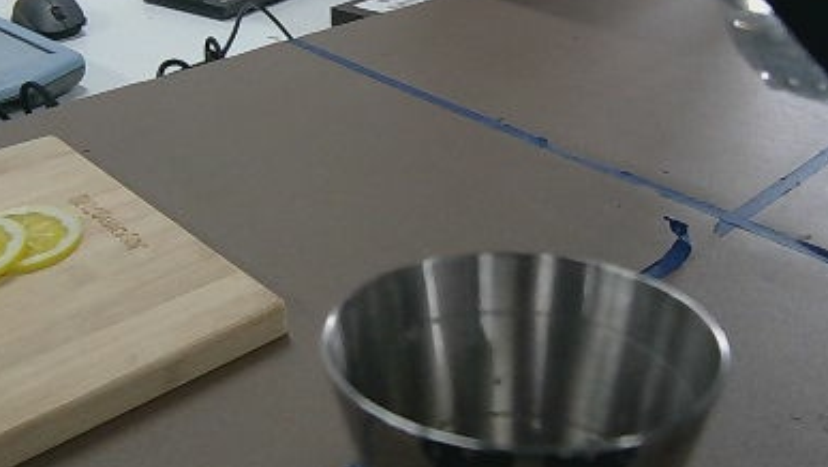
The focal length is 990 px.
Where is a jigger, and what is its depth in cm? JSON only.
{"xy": [529, 395], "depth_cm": 14.4}
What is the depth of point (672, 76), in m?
0.74
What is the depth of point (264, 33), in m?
1.13
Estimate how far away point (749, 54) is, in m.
0.14
